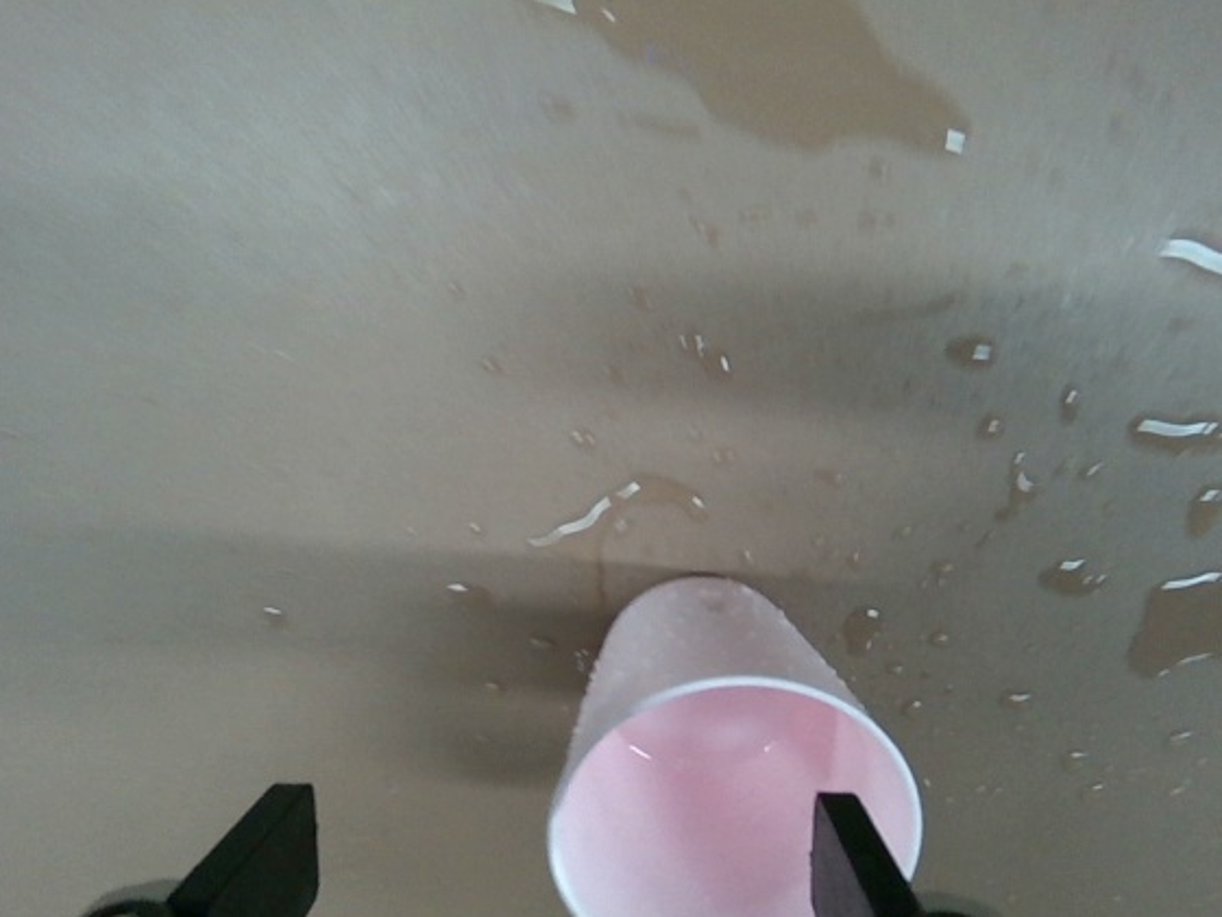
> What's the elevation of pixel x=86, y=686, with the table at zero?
About 0.000 m.
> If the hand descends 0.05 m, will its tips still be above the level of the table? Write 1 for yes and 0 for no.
1.
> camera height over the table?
About 0.230 m.
